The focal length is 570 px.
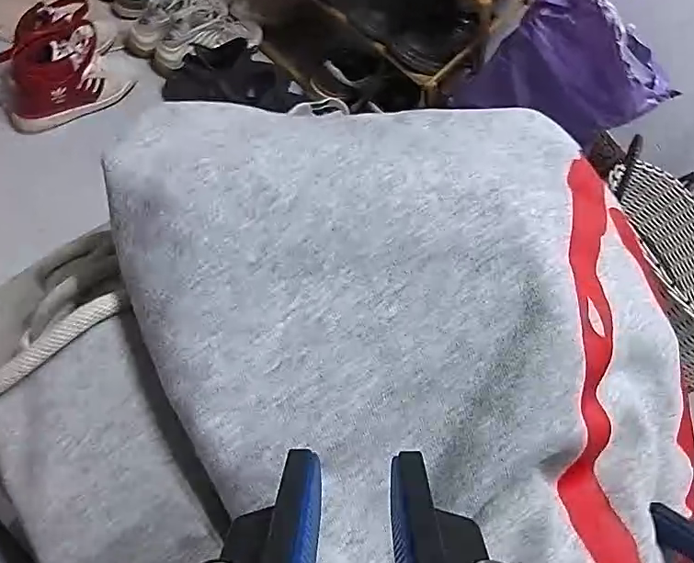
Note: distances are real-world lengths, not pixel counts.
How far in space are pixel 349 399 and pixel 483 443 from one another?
0.169 feet

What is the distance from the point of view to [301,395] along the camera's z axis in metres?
0.19

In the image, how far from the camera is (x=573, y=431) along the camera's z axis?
19.8 cm

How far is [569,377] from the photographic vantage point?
0.676 feet

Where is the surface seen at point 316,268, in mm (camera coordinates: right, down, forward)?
(-11, -5, 203)

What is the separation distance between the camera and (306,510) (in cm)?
10.5

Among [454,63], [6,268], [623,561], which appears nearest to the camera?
[623,561]

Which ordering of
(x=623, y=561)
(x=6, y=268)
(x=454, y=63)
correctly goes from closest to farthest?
(x=623, y=561) < (x=6, y=268) < (x=454, y=63)

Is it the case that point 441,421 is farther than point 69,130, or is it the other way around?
point 69,130

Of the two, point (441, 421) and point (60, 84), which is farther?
point (60, 84)

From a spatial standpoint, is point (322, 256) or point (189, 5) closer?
point (322, 256)

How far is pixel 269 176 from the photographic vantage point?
0.20 meters

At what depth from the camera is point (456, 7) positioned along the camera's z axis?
2.906 ft

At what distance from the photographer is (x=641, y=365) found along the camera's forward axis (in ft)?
0.78

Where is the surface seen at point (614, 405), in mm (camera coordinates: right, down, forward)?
(115, 52, 220)

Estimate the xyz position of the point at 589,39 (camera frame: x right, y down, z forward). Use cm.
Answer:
(35.9, -37.1, 74.4)

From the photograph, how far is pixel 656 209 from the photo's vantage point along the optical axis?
87.6 centimetres

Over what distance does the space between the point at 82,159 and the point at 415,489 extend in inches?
28.67

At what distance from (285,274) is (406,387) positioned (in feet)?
0.19

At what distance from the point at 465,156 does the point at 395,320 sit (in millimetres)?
81

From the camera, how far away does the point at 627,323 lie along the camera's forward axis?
237 mm

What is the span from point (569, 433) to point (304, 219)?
0.13 metres
